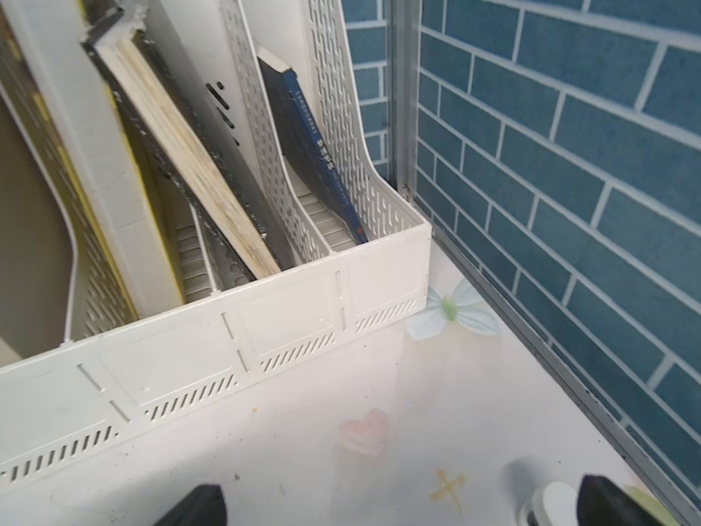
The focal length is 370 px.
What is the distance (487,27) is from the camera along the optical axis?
35.3cm

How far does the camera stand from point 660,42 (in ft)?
0.67

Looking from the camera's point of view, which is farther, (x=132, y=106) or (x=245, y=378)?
(x=245, y=378)

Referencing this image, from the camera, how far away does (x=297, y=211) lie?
344 mm

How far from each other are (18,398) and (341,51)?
0.34 meters

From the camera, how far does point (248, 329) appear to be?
273 millimetres

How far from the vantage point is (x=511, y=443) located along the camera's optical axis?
0.818 ft

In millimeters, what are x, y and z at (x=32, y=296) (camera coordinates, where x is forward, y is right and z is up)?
(247, -193, -20)

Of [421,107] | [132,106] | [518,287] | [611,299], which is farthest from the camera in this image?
[421,107]

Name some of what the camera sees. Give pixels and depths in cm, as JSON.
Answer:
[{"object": "white clip", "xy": [548, 524], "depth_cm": 17.9}, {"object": "cream file rack", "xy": [202, 342], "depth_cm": 26.1}]

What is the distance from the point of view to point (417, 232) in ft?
0.98

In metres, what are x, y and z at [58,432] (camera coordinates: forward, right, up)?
(0.254, -0.187, -0.103)

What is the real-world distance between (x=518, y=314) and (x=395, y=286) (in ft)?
0.57

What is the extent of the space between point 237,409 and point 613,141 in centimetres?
33.5

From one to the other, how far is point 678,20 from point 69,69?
337mm

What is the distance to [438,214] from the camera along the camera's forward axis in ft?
1.75

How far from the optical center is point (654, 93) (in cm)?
21.3

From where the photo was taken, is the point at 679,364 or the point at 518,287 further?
the point at 518,287
